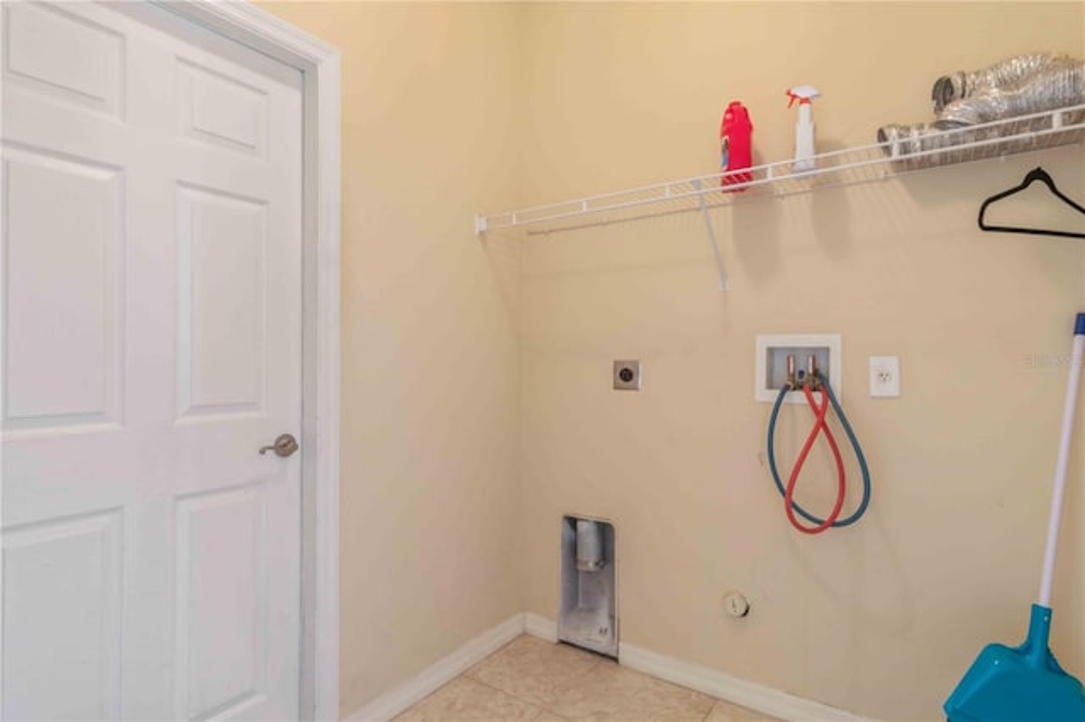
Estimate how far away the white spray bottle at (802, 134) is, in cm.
169.9
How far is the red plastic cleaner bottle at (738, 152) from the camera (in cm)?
184.4
